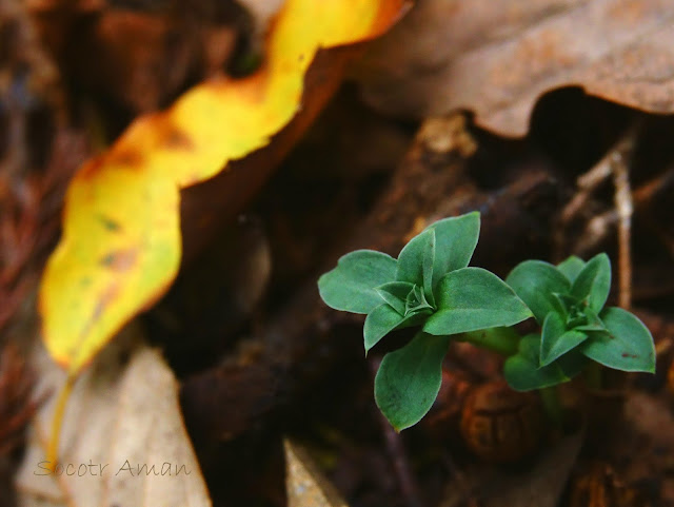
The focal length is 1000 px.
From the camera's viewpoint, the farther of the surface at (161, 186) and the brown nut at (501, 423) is the surface at (161, 186).
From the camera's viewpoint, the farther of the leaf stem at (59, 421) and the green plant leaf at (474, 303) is the leaf stem.
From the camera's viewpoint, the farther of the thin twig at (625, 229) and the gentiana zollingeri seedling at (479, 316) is the thin twig.
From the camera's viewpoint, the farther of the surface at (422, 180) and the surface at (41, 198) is the surface at (41, 198).
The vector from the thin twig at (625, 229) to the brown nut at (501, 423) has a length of 31 millimeters.
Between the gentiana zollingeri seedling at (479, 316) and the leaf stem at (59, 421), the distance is 67 millimeters.
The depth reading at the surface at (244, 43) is 173 millimeters.
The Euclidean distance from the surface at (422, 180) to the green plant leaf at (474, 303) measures 37 millimeters.
